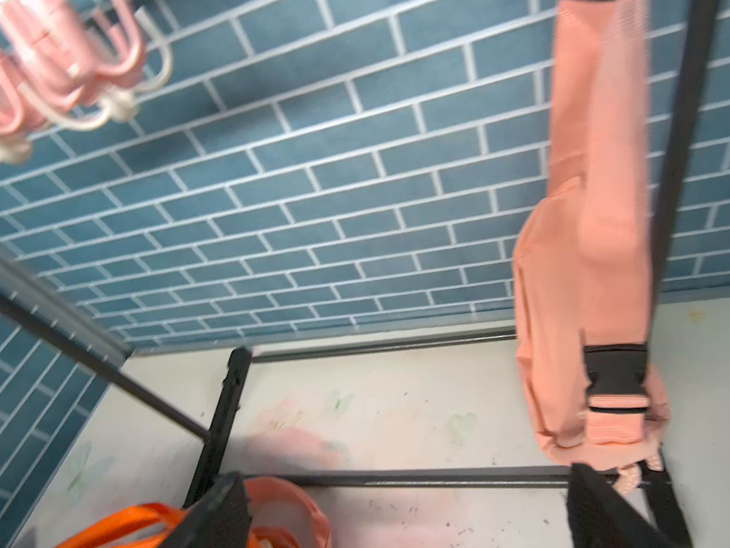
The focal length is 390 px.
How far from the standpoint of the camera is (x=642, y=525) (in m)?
0.069

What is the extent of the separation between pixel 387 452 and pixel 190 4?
0.532 meters

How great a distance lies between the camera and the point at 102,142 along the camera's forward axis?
1.740 ft

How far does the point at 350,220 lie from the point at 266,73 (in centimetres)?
20.3

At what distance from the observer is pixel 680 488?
0.389 m

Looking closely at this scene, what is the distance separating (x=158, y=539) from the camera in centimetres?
42.9

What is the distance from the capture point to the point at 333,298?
68.3 centimetres

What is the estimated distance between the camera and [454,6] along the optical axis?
1.123 ft

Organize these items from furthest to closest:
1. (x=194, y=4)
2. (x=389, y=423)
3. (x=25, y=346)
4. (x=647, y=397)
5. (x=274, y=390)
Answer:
(x=25, y=346), (x=274, y=390), (x=389, y=423), (x=194, y=4), (x=647, y=397)

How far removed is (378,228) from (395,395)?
232 millimetres

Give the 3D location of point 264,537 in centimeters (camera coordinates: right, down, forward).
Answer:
(-11.2, 27.9, 46.7)

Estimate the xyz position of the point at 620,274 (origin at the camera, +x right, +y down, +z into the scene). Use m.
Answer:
(0.155, 0.000, 0.224)

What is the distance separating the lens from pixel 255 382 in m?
0.706

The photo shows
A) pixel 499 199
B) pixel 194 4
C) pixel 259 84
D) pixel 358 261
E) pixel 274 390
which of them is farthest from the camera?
pixel 274 390

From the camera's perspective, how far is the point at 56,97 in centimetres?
24.1

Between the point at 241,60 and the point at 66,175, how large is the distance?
341 mm

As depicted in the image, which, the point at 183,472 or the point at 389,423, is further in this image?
the point at 183,472

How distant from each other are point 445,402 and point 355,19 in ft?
1.483

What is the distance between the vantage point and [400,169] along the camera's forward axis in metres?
0.476

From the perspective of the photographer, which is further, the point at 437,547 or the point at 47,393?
the point at 47,393

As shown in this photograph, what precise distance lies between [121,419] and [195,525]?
2.730ft

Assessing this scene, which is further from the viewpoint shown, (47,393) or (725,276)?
(47,393)

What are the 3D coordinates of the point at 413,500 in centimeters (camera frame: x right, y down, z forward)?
(6.1, 25.8, 48.6)
